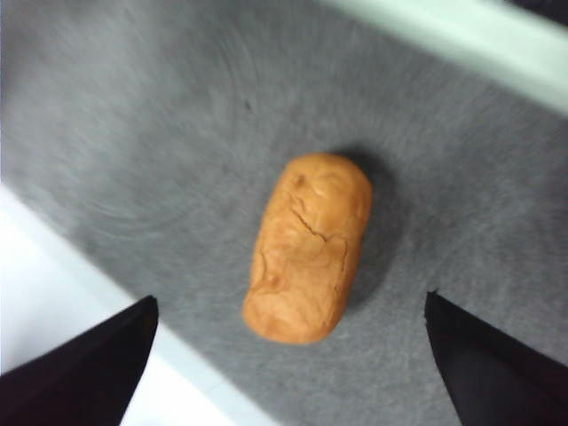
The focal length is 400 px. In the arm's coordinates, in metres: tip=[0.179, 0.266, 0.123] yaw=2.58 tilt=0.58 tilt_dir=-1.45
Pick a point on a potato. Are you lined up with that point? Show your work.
Potato: at (308, 248)
Where the gripper would land: (338, 289)
Error right in the picture ≈ -0.012 m
Error up in the picture ≈ 0.017 m
Picture right, in the arm's axes = (cos(yaw), sin(yaw)) = (cos(2.58), sin(2.58)) = (-0.846, 0.533)
Picture up, in the arm's axes = (-sin(yaw), cos(yaw)) = (-0.533, -0.846)
Move = error right × picture right + error up × picture up = -0.012 × (-0.846, 0.533) + 0.017 × (-0.533, -0.846) = (0.001, -0.021) m
New position = tip + move = (0.179, 0.266) + (0.001, -0.021) = (0.180, 0.245) m
Length of the move = √(0.001² + (-0.021)²) = 0.021 m
Lined up (within 0.02 m)? 0.021 ≥ 0.02, so no
